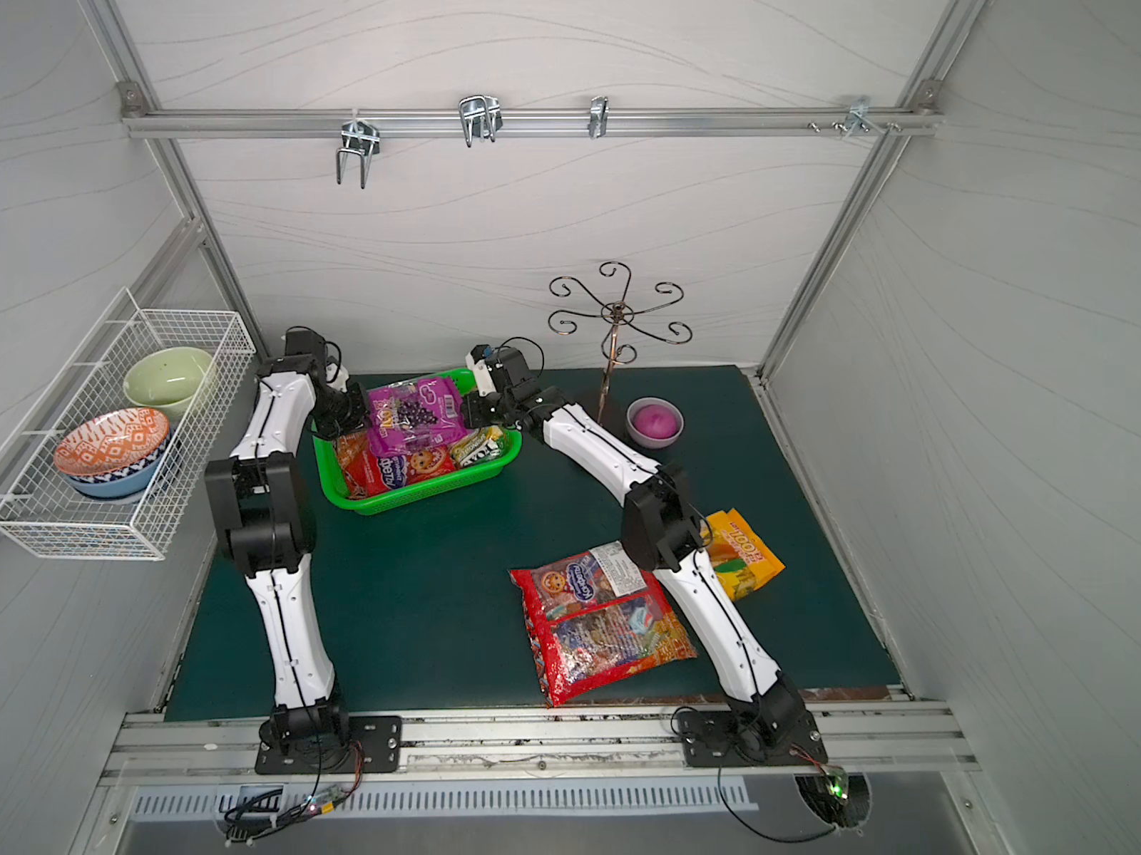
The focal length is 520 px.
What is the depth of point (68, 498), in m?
0.643
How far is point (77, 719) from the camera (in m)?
0.686
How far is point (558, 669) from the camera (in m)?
0.788
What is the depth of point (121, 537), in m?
0.562
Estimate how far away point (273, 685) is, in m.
0.638
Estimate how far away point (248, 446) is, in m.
0.596
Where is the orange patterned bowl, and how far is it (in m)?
(108, 439), 0.648 m
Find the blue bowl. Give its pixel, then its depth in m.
(121, 485), 0.577 m
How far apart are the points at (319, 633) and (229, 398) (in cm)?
35.3
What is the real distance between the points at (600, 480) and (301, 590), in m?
0.409
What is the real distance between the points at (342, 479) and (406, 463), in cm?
12.9
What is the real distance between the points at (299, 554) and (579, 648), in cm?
45.2
